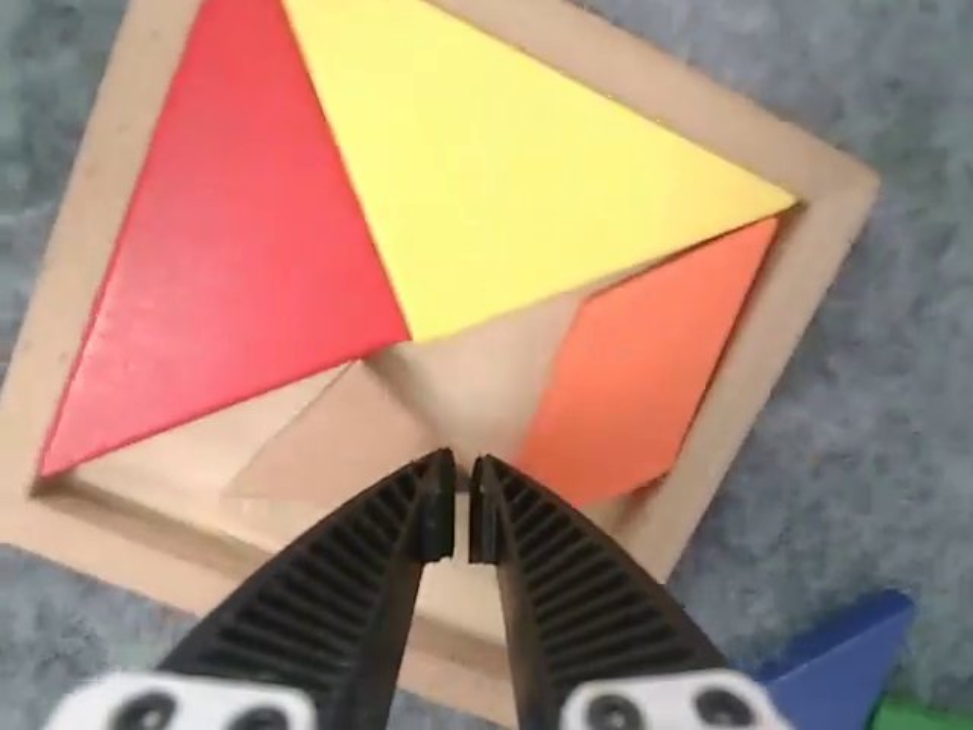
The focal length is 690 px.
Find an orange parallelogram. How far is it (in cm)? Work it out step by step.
Pixel: (646, 367)
Endpoints: (575, 315), (710, 379)
Span in the image = √((710 - 575)² + (379 - 315)²) = 149 px
Actual span ≈ 2.6 cm
Distance from the camera = focal length · actual span / span in the image = 690 · 2.6 / 149 = 12.0 cm
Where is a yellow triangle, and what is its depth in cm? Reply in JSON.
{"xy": [502, 169], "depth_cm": 11.0}
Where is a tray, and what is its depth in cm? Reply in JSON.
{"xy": [783, 304], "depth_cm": 11.7}
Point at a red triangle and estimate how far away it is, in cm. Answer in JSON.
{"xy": [230, 304], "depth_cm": 11.3}
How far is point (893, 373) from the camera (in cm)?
13.0
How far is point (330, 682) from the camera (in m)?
0.076
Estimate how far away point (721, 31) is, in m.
0.117
